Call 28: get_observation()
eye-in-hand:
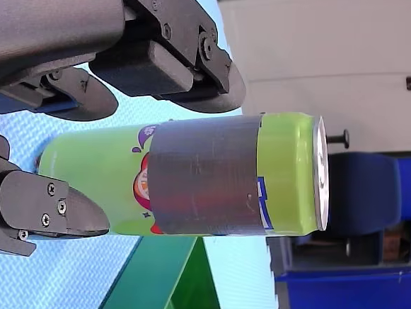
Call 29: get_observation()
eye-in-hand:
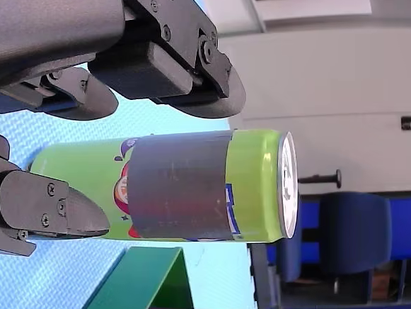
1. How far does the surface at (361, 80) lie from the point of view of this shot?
2.29 metres
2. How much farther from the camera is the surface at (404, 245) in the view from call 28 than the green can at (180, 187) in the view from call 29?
2.58 metres
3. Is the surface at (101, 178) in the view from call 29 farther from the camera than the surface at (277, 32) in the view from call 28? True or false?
false
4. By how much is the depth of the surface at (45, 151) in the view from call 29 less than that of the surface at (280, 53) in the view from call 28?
2.11 metres
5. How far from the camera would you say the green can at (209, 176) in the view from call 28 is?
0.20 metres
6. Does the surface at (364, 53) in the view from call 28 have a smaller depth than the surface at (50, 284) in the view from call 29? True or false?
false
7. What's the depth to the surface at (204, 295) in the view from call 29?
0.54 metres
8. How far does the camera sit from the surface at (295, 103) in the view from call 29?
2.42 metres
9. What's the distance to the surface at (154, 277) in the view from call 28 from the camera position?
0.30 metres
